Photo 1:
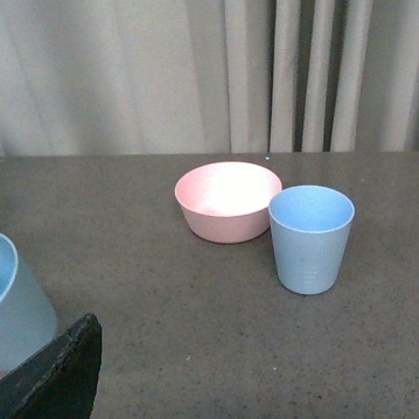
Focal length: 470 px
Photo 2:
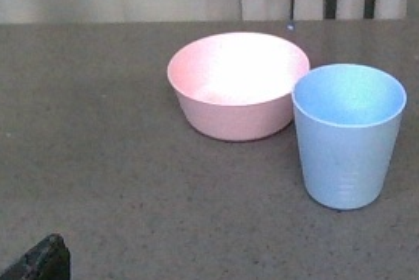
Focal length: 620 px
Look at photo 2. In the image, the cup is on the right.
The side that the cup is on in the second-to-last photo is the right.
